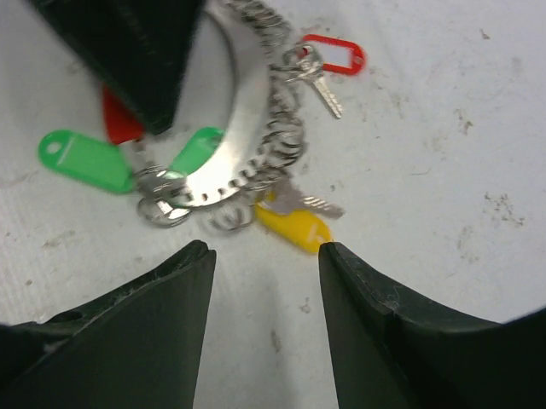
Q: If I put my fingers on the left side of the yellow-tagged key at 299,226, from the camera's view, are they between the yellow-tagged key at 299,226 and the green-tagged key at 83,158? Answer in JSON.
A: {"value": "yes"}
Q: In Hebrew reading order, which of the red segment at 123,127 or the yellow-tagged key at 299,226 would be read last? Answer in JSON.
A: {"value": "the red segment"}
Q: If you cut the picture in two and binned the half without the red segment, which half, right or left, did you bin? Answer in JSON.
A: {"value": "right"}
